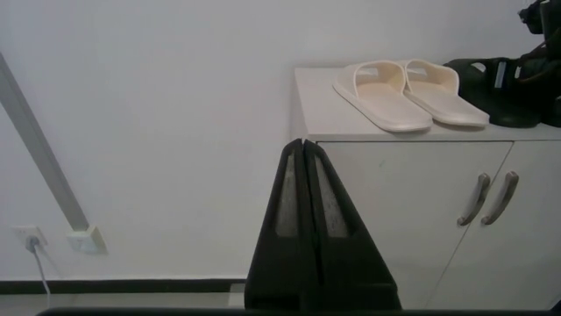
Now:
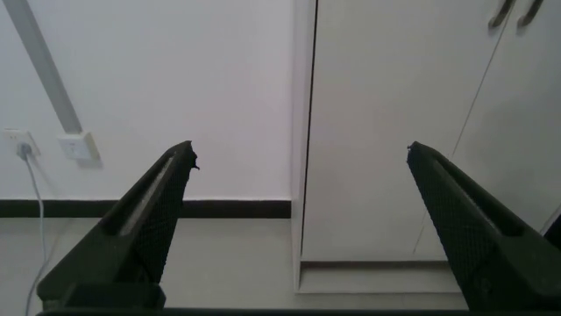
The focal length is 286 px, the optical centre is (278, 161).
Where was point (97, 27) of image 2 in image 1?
[104, 150]
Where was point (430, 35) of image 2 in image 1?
[408, 231]
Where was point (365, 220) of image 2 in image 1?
out of view
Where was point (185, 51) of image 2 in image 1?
[187, 168]
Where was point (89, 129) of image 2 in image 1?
[96, 223]
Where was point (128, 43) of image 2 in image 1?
[133, 162]
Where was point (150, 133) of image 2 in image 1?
[153, 229]
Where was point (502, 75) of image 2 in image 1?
[469, 250]
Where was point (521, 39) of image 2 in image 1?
[485, 230]
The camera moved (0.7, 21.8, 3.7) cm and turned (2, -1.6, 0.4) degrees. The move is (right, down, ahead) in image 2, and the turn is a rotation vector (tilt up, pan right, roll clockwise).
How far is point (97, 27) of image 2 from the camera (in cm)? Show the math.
Same point in image 1: (104, 150)
Lens distortion: small
Corrected for the turn = (104, 150) rotated by (-2, 1.6, -0.4) degrees = (115, 161)
Parallax in y = 161 - 27 = 134 px
Pixels from centre = 161 - 161 = 0 px
Depth = (focal length * move down - pixels from centre * move ahead) / parallax = (286 * 21.8 - 0 * 3.7) / 134 = (6234.8 - 0) / 134 = 6234.8 / 134 = 46.5 cm
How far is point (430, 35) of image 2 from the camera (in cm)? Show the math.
Same point in image 1: (408, 231)
Lens distortion: small
Corrected for the turn = (408, 231) rotated by (-2, 1.6, -0.4) degrees = (420, 242)
Parallax in y = 242 - 35 = 207 px
Pixels from centre = 242 - 161 = 81 px
Depth = (focal length * move down - pixels from centre * move ahead) / parallax = (286 * 21.8 - 81 * 3.7) / 207 = (6234.8 - 299.7) / 207 = 5935.1 / 207 = 28.7 cm
